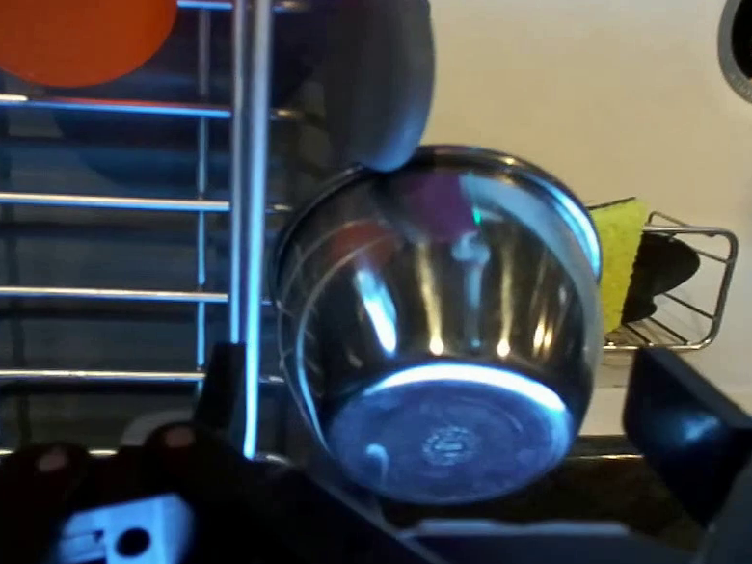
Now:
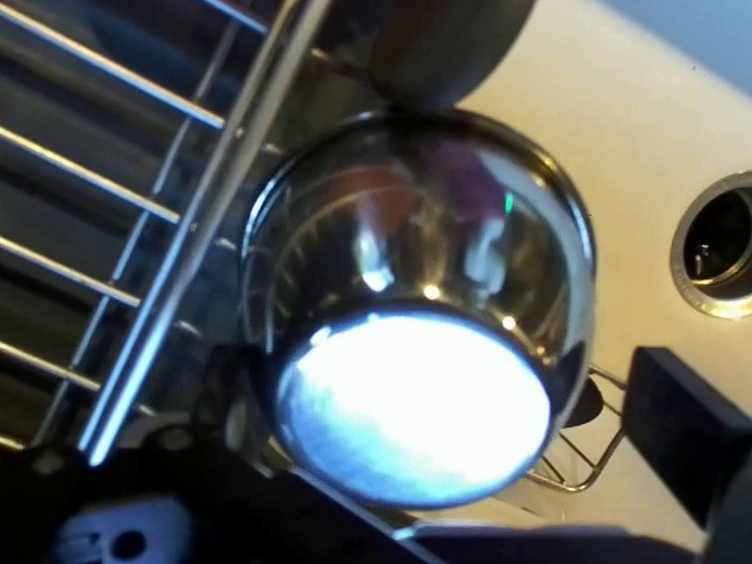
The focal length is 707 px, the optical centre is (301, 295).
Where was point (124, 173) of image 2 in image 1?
[171, 269]
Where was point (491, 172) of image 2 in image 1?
[462, 197]
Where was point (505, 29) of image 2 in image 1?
[419, 92]
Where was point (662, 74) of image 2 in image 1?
out of view
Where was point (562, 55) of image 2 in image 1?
out of view
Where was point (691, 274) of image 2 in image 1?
out of view
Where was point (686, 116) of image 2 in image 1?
out of view
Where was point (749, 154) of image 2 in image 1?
out of view
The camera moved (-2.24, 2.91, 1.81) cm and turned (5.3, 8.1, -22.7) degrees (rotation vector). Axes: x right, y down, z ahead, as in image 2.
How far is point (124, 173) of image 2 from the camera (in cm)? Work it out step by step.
In image 1: (171, 269)
Lens distortion: small
Corrected for the turn = (171, 269) rotated by (-5.3, -8.1, 22.7) degrees = (75, 263)
Parallax in y = 263 - 173 = 90 px
Pixels from centre = 263 - 295 = -32 px
Depth = (focal length · move down - pixels from centre · move ahead) / parallax = (707 · 2.91 - (-32) · 1.81) / 90 = (2057.37 - (-57.92)) / 90 = 2115.29 / 90 = 23.5 cm
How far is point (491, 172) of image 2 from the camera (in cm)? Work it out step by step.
In image 1: (462, 197)
Lens distortion: small
Corrected for the turn = (462, 197) rotated by (-5.3, -8.1, 22.7) degrees = (373, 311)
Parallax in y = 311 - 172 = 139 px
Pixels from centre = 311 - 295 = 16 px
Depth = (focal length · move down - pixels from centre · move ahead) / parallax = (707 · 2.91 - 16 · 1.81) / 139 = (2057.37 - 28.96) / 139 = 2028.41 / 139 = 14.6 cm
